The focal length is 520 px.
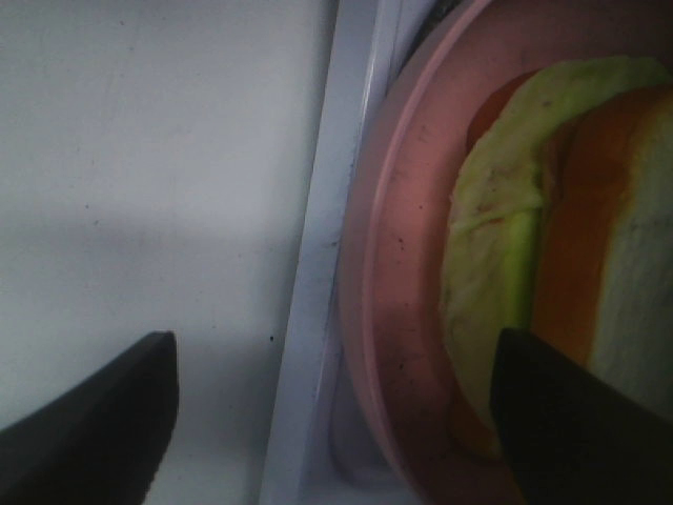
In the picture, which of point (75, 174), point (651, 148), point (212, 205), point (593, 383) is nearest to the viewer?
point (593, 383)

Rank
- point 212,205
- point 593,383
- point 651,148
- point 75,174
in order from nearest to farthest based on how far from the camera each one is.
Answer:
point 593,383, point 651,148, point 75,174, point 212,205

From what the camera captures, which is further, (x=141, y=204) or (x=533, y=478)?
(x=141, y=204)

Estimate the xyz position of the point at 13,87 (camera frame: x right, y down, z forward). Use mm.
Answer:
(-100, -45, 164)

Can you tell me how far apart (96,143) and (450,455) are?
0.524ft

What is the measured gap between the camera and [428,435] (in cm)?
17.9

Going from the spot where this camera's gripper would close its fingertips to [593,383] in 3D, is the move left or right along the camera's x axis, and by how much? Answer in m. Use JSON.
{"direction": "right", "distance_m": 0.045}

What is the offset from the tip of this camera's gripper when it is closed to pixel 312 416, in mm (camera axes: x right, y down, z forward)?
(-8, 30, 56)

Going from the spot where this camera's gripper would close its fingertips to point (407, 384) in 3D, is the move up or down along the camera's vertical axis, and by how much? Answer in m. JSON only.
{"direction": "down", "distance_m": 0.020}

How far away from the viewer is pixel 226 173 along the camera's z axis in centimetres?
20.0

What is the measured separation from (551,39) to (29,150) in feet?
0.589

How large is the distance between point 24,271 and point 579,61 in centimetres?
20.1

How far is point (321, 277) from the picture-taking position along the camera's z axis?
0.174 meters

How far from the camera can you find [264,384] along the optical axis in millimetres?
223

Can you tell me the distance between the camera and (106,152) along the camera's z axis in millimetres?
179

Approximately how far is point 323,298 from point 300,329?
0.016m

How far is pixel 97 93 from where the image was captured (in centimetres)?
17.5

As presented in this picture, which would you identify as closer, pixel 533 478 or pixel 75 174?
pixel 533 478

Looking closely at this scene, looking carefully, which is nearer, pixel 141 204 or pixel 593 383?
pixel 593 383

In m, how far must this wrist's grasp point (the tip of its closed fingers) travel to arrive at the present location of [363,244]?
0.031

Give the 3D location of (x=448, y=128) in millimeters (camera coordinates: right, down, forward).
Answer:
(37, -34, 174)

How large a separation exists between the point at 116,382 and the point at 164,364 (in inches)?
0.72

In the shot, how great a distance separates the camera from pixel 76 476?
7.4 centimetres

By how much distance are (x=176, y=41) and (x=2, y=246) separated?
0.088m

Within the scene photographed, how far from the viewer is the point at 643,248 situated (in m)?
0.161

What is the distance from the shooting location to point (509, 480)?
0.184 metres

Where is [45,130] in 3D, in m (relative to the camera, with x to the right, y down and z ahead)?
(-0.093, -0.033, 0.170)
